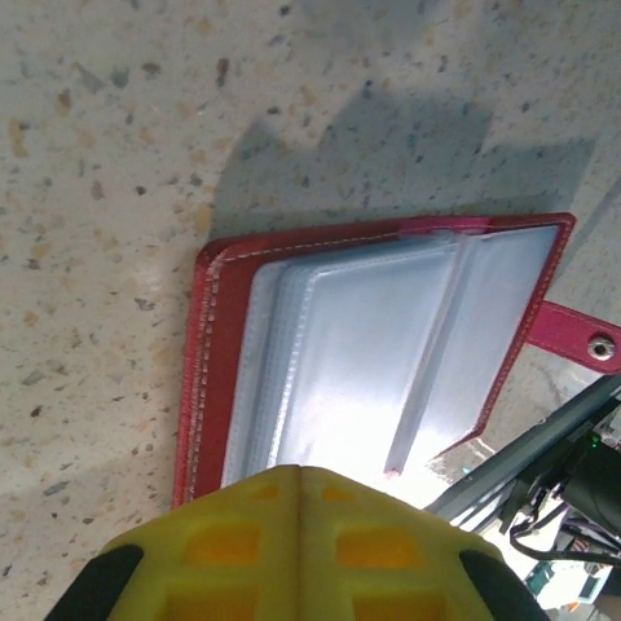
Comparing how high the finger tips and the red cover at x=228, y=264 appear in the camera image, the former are lower.
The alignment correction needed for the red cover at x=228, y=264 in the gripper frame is 1.3 centimetres left and 3.9 centimetres up.
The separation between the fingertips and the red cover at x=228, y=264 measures 4.4 centimetres.
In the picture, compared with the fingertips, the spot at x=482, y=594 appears lower.
